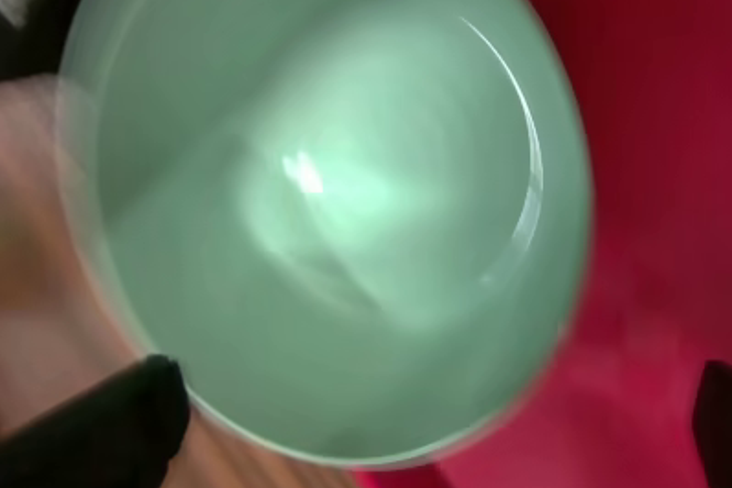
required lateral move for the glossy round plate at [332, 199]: left
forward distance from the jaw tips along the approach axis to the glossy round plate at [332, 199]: 6 cm
